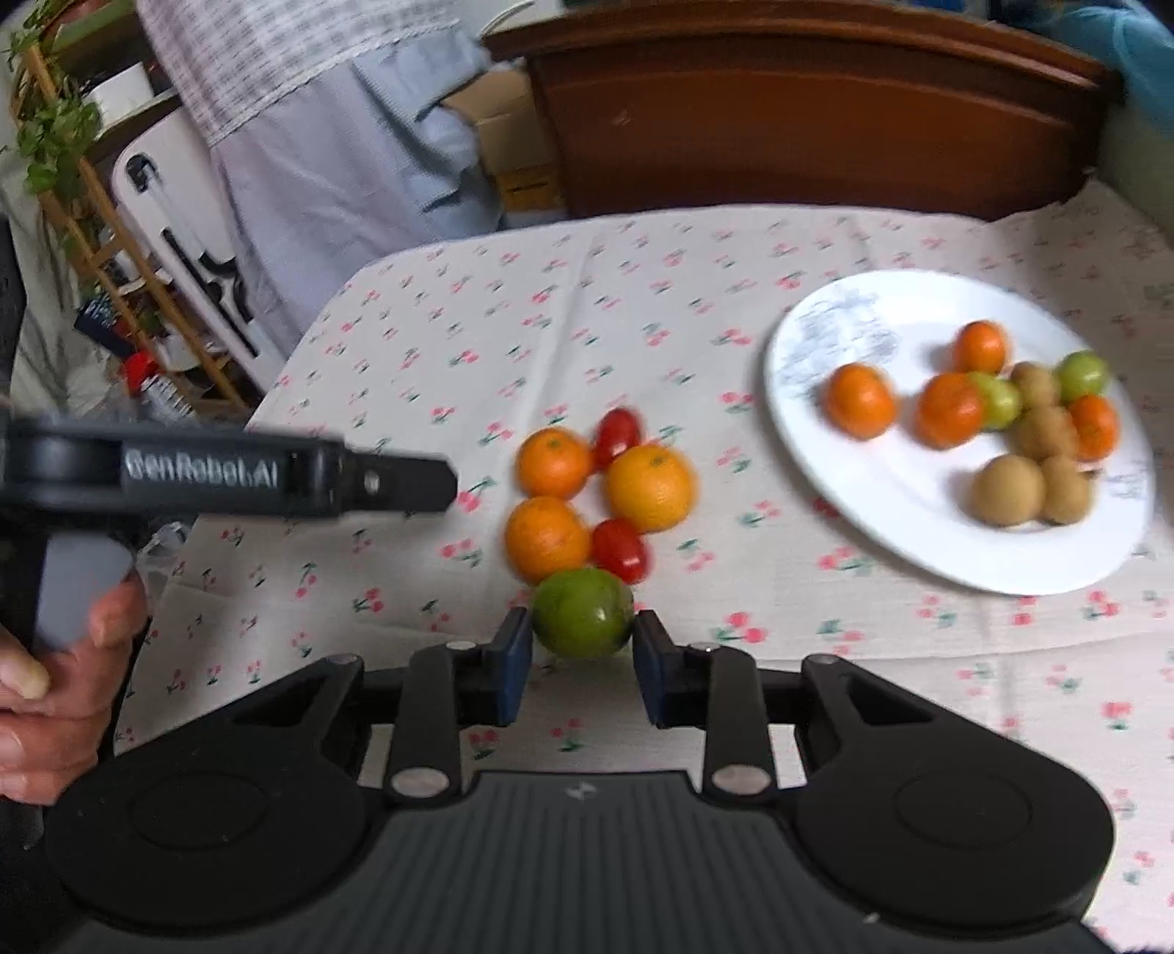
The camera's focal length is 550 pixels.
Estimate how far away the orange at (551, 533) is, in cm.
20.1
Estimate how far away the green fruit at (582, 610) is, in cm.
14.8
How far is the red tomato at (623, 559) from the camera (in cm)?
20.4
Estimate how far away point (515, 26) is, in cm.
30.2
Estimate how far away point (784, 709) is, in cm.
8.7
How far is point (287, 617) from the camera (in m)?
0.23
